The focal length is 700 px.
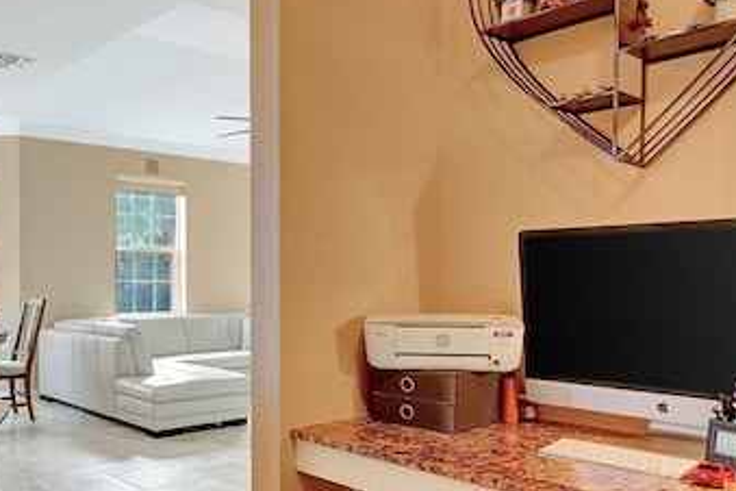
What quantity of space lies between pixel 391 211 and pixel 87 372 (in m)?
4.49

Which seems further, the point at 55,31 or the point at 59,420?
the point at 59,420

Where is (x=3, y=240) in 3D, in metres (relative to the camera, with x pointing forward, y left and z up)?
(6.48, 3.58, 0.08)

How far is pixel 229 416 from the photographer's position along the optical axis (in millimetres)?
5516

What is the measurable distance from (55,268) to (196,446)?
298 cm

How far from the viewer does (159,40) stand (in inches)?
186

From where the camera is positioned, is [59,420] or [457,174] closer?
[457,174]

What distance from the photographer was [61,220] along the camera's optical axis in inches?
269

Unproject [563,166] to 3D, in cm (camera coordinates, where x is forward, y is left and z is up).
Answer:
(210, -52, 21)

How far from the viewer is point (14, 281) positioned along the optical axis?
21.1ft

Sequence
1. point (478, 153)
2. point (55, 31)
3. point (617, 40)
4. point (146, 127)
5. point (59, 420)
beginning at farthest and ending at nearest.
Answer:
point (146, 127), point (59, 420), point (55, 31), point (478, 153), point (617, 40)

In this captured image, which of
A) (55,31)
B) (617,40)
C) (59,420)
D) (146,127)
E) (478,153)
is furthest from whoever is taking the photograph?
(146,127)

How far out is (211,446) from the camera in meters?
4.84

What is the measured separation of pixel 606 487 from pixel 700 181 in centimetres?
83

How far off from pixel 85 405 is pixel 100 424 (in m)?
0.42

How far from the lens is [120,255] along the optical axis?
7373mm

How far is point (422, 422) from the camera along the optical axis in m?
1.88

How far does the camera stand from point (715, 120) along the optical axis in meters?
1.87

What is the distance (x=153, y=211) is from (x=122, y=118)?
4.30 feet

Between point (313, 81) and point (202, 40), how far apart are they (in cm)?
315

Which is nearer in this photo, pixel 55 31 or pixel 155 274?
pixel 55 31

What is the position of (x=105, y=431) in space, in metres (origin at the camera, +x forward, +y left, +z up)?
(5.22, 2.08, -1.47)

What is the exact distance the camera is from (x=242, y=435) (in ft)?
17.3
